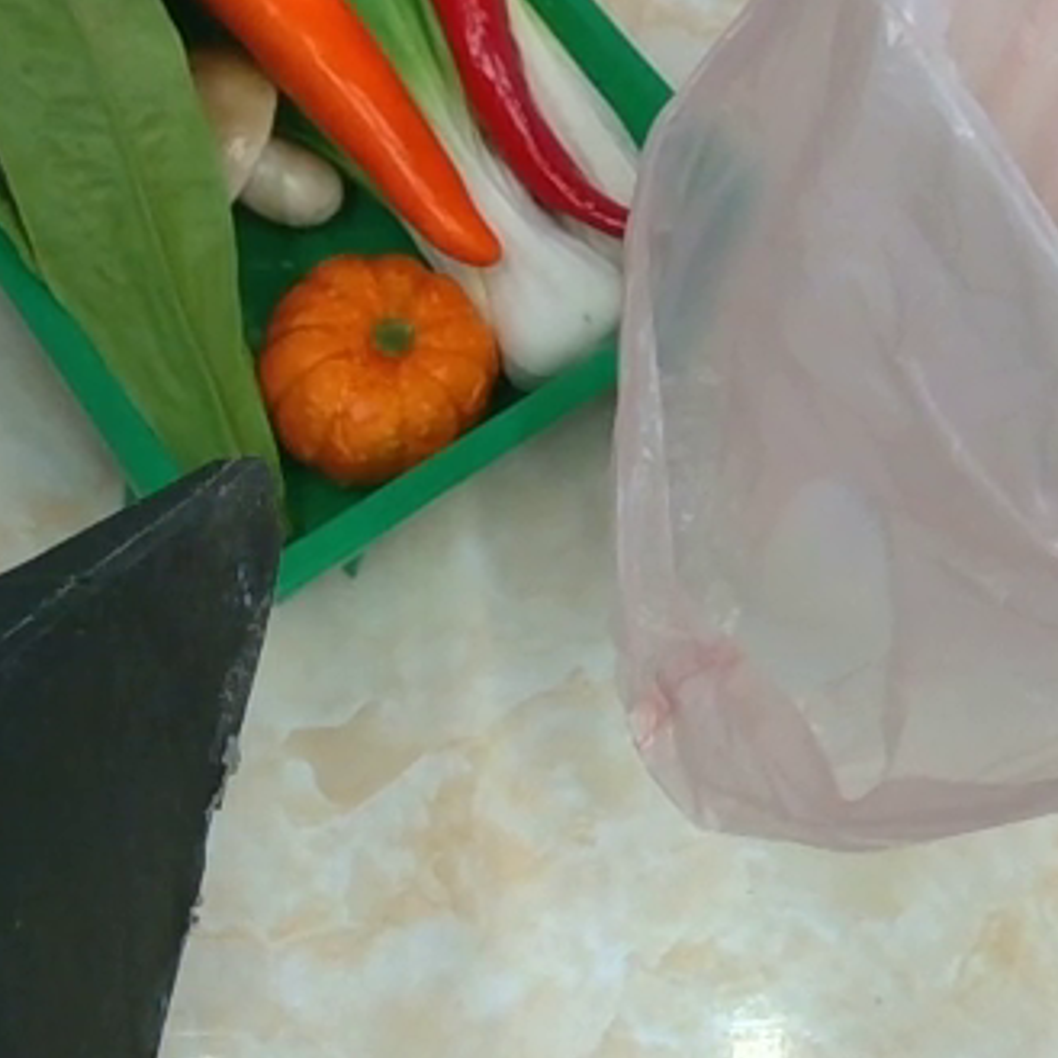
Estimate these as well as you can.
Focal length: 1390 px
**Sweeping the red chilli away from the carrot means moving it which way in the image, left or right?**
right

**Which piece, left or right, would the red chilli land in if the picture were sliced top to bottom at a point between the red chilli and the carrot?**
right

